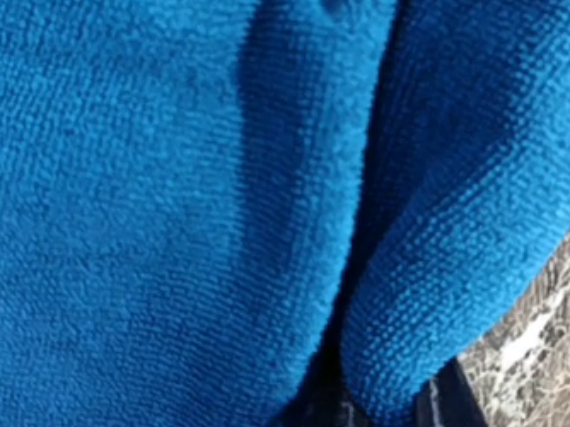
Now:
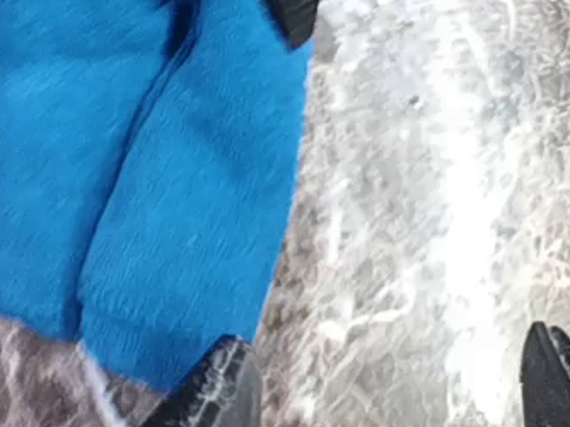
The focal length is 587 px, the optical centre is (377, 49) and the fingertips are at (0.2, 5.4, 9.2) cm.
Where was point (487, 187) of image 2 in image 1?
[552, 283]
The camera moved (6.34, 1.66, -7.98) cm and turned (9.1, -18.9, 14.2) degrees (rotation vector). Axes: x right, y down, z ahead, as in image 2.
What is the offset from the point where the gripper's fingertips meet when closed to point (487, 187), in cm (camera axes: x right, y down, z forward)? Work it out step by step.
Same point in image 1: (552, 283)
Lens distortion: noticeable, but triangulation still works here
With the camera's turn undone = (552, 283) rotated by (-9.1, 18.9, -14.2) degrees = (910, 367)
Shift in x = 910 - 487 = 423 px
Pixels from centre = 910 - 377 = 533 px
Depth = (focal length * move right - pixels from centre * move ahead) / shift = (587 * 6.34 - 533 * (-7.98)) / 423 = (3721.58 - (-4253.34)) / 423 = 7974.92 / 423 = 18.9 cm
Right of the camera = (x - centre x) * depth / focal length = (487 - 377) * 18.9 / 587 = 3.5 cm
Down from the camera = (y - centre y) * depth / focal length = (187 - 49) * 18.9 / 587 = 4.4 cm
Offset = (right, down, depth) - fingertips = (3.5, 4.4, 18.9) - (0.2, 5.4, 9.2) = (3.3, -1.0, 9.7) cm
Between the fingers? no
